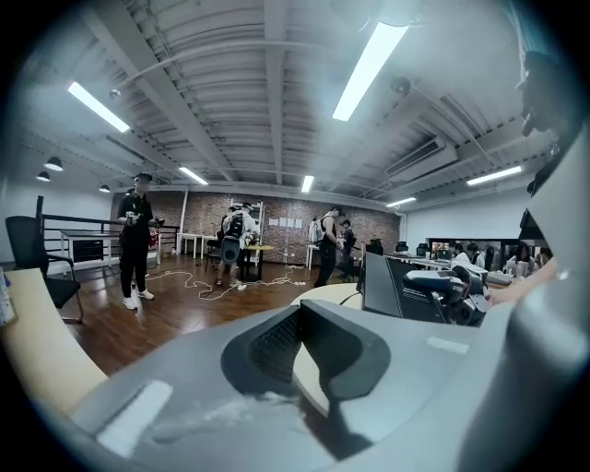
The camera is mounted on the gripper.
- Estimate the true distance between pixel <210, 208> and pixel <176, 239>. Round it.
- 168cm
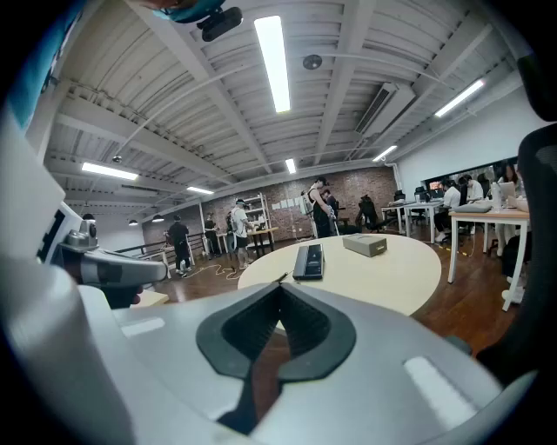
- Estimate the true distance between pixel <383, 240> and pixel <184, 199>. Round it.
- 663cm
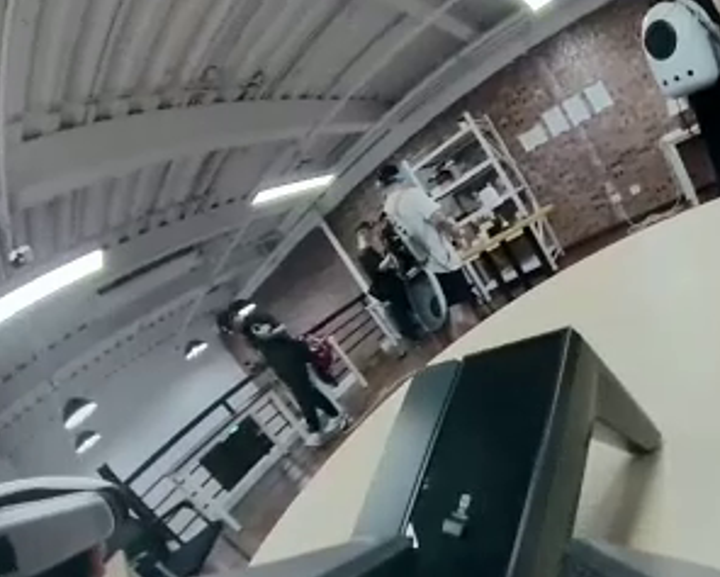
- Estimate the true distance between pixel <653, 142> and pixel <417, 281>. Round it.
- 313cm
